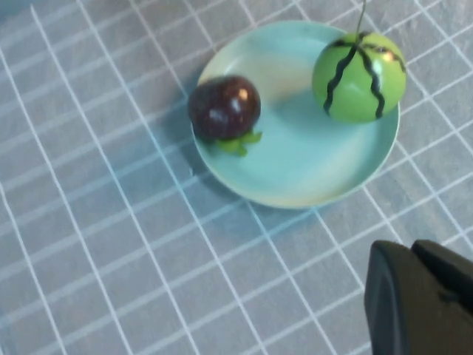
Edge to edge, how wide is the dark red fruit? roughly 7.0 cm
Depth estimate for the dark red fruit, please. roughly 41.4 cm
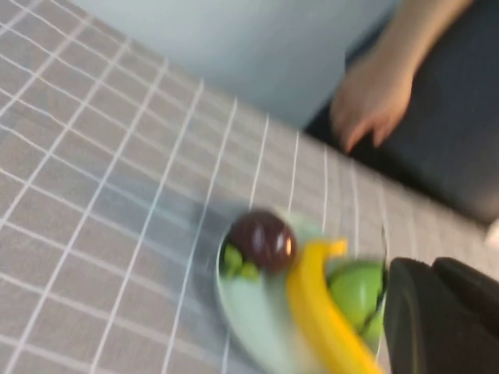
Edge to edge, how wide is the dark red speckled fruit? roughly 6.7 cm
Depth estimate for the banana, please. roughly 40.1 cm
